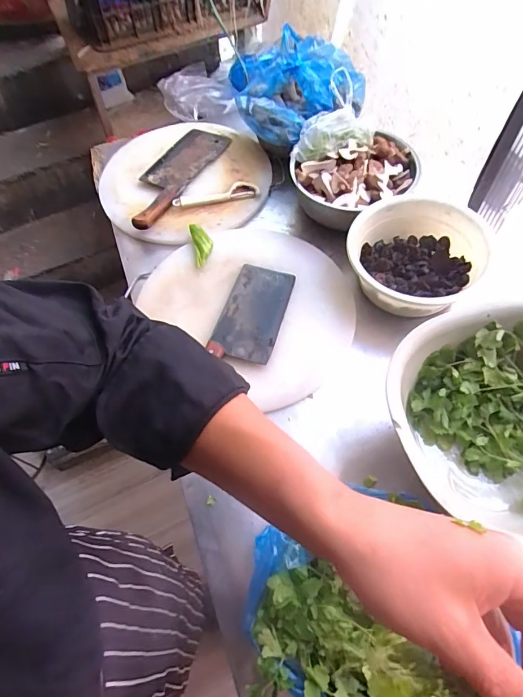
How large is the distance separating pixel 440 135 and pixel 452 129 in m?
0.026

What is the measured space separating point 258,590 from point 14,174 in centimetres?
148.3

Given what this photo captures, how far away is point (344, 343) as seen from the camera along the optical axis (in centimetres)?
69.1

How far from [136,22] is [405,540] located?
1.411m

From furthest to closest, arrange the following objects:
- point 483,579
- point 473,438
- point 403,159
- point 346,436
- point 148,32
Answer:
point 148,32, point 403,159, point 346,436, point 473,438, point 483,579

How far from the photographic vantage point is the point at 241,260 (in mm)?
754

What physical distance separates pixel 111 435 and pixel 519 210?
2.919 feet

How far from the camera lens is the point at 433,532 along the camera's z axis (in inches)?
8.68

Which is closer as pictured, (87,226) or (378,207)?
(378,207)

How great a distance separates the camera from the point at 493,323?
50.6 centimetres

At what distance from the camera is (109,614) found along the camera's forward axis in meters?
0.397

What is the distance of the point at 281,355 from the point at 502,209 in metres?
0.565

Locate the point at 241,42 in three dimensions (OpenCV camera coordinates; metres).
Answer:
(-0.063, -0.915, 1.276)

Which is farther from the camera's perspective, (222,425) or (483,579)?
(222,425)

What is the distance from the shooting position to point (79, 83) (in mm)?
1374

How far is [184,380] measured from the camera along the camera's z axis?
0.997 ft

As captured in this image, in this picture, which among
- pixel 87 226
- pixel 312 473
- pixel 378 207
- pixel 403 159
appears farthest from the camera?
pixel 87 226

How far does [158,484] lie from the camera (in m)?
1.439

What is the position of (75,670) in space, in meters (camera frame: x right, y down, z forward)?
(-0.126, 0.219, 0.266)

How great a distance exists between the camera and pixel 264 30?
4.725 feet

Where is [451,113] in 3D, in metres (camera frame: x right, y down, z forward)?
(0.429, -0.532, 0.981)

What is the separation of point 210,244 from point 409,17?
78.9cm

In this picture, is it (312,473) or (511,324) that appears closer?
(312,473)
